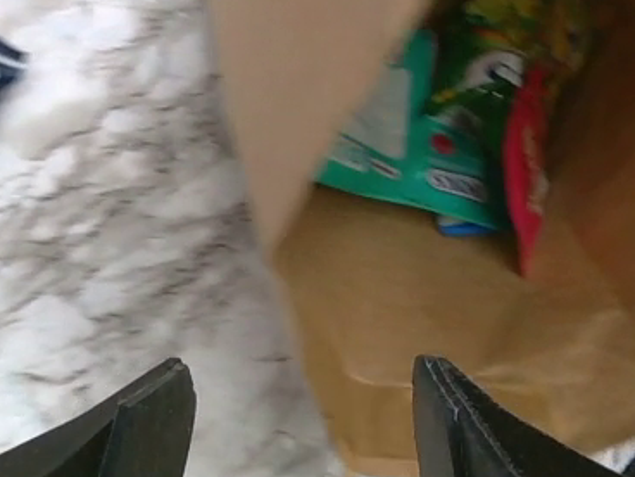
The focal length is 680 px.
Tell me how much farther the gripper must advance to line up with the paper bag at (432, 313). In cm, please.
I'd say 13.7 cm.
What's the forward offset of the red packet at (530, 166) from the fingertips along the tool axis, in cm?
About 21.1 cm, forward only.
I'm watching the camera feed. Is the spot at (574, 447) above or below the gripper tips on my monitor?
In the photo, the spot at (574, 447) is below the gripper tips.
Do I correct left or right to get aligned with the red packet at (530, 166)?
Going by the photo, right.
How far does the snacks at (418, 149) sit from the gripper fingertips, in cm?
Around 27.5 cm, I'd say.
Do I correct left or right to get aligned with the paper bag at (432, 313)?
Confirmed: right.
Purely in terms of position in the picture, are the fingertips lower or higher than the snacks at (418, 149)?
The fingertips are lower in the picture.
